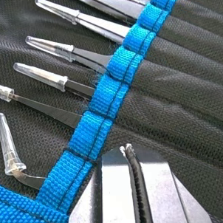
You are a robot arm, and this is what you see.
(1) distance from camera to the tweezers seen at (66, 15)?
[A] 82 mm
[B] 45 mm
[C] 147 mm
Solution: [C]
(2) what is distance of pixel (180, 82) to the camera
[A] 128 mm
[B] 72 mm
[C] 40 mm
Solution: [A]
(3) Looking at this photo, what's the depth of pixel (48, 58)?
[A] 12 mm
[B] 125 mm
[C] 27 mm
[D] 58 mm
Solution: [B]
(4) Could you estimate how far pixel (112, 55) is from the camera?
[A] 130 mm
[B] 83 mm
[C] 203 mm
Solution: [A]
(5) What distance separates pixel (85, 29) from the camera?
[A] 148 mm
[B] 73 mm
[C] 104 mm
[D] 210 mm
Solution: [A]
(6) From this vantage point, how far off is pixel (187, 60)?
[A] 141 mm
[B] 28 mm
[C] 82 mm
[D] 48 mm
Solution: [A]
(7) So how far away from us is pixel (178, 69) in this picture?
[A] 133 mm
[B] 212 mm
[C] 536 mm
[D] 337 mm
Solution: [A]
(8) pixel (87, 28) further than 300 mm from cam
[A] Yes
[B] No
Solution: [B]
